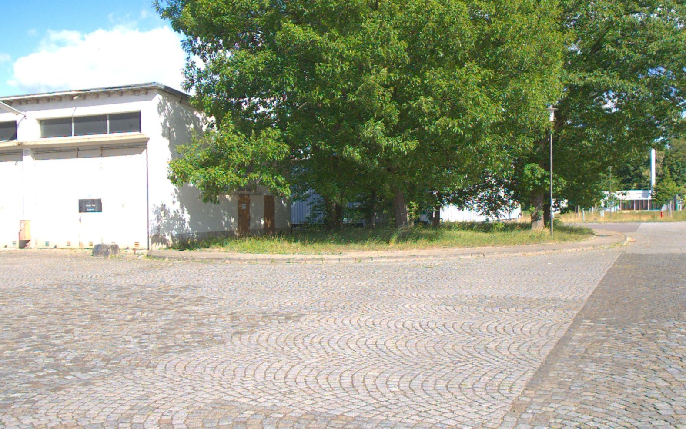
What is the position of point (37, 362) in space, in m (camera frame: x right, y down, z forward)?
(-3.17, 1.46, 7.42)

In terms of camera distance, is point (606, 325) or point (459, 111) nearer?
point (606, 325)

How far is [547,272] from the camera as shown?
1581 centimetres

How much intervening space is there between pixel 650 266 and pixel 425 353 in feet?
37.2

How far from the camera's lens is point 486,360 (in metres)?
6.99

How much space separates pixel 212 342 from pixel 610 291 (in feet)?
23.9

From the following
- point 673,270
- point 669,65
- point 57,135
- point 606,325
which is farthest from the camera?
point 669,65

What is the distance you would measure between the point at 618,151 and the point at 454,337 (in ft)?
88.7

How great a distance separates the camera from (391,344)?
7793 millimetres

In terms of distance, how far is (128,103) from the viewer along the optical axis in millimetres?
25555

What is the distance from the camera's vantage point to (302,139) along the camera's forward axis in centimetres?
2288

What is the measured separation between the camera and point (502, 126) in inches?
940

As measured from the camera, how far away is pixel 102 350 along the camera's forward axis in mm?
7898

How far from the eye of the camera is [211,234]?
91.3ft

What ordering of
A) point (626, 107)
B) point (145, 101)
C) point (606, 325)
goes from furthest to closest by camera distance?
1. point (626, 107)
2. point (145, 101)
3. point (606, 325)

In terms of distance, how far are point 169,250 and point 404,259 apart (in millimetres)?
8500

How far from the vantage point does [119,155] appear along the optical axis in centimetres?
2602

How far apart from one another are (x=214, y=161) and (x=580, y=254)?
11943 mm

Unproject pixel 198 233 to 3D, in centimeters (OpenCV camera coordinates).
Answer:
(-553, 69, 2712)

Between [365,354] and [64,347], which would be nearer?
[365,354]

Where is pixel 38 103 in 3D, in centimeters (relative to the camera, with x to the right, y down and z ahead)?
(-1163, -403, 2717)

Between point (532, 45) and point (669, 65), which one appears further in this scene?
point (669, 65)

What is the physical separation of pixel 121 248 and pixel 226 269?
21.9 ft
